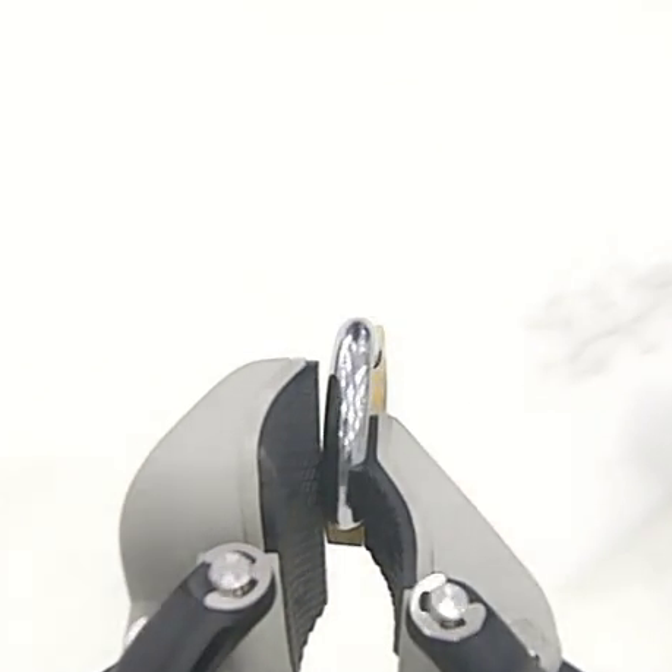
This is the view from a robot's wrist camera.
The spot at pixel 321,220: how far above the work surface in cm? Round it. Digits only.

0

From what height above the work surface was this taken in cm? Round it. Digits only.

23

